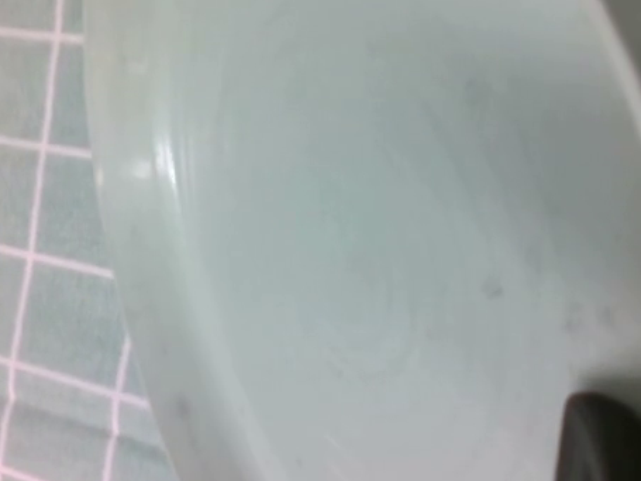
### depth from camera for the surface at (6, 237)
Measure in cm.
34.0

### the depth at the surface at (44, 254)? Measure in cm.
33.1

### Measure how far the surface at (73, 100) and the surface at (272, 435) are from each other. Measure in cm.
15.4

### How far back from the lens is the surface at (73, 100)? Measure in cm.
32.4

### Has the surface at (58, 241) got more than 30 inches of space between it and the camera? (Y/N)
N

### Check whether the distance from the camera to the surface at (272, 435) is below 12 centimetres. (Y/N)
N

